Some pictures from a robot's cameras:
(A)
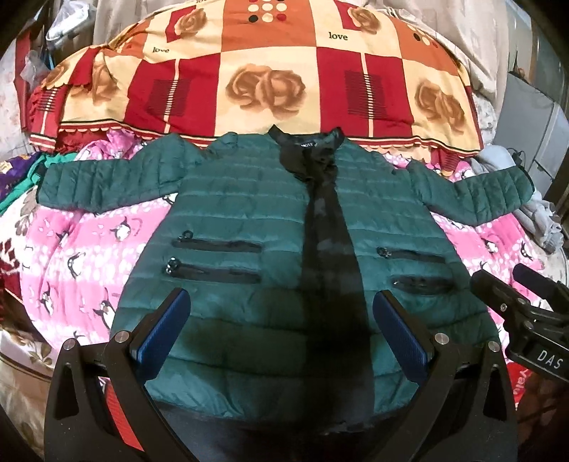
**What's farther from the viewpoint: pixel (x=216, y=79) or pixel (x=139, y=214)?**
pixel (x=216, y=79)

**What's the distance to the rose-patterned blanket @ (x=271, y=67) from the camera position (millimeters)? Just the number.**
459

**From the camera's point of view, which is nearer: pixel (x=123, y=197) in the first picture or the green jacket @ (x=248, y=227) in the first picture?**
green jacket @ (x=248, y=227) in the first picture

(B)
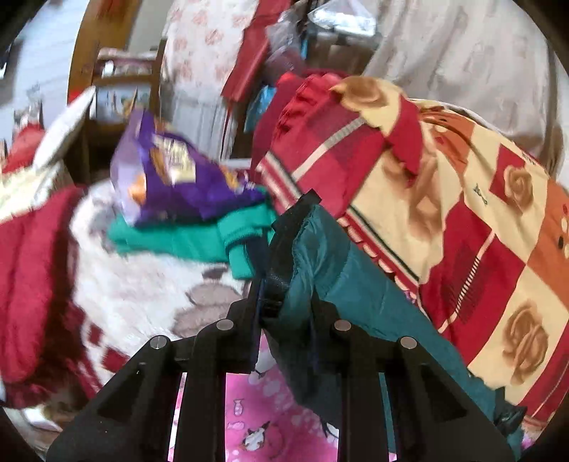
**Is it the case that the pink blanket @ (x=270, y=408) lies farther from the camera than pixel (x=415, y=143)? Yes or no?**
No.

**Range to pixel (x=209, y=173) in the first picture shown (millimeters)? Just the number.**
358

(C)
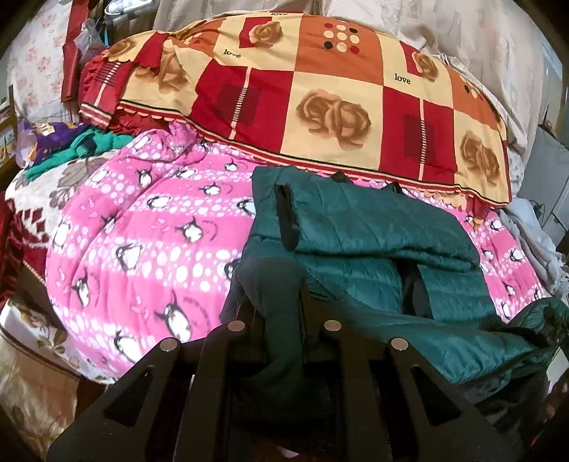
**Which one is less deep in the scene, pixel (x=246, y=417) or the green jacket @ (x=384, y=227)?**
pixel (x=246, y=417)

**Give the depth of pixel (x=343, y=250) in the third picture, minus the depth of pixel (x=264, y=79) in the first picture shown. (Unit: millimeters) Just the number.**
-220

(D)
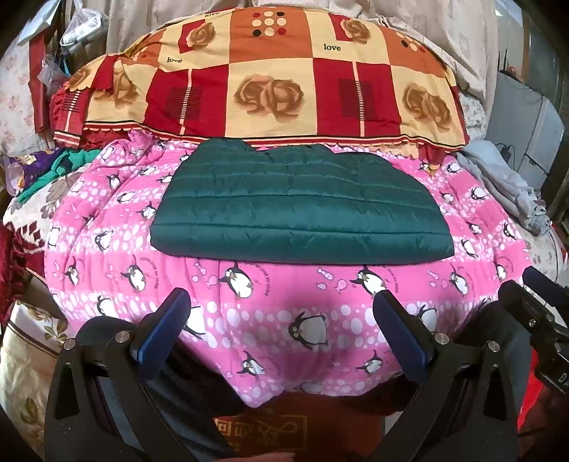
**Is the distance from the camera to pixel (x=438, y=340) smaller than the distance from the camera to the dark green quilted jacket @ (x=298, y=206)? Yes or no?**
Yes.

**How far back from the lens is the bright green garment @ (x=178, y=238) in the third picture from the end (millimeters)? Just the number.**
239

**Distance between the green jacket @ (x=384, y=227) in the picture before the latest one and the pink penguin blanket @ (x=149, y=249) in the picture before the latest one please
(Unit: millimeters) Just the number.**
331

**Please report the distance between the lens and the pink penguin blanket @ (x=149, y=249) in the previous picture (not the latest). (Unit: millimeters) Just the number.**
282

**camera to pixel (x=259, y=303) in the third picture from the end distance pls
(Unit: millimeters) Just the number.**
92

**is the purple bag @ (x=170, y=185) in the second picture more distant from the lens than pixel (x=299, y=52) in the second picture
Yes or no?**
No.

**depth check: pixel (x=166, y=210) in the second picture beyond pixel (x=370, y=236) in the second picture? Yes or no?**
No.

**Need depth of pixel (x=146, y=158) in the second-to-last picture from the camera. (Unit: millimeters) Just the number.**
410

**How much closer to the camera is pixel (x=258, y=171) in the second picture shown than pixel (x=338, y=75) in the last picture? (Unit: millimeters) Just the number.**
238

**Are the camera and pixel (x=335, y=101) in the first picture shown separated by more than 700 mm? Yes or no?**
No.

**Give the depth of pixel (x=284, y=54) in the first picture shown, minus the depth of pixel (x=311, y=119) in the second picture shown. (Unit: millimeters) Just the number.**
171

